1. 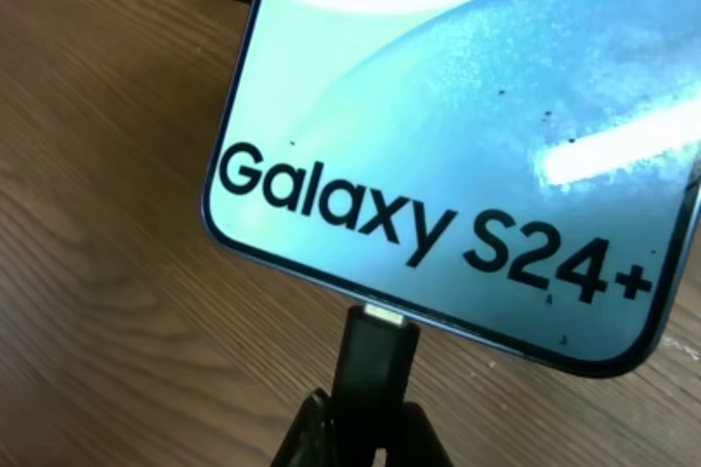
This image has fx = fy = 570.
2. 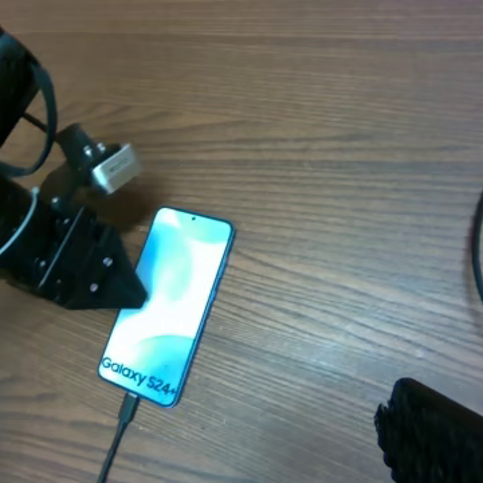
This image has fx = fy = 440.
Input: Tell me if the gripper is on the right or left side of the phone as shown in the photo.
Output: right
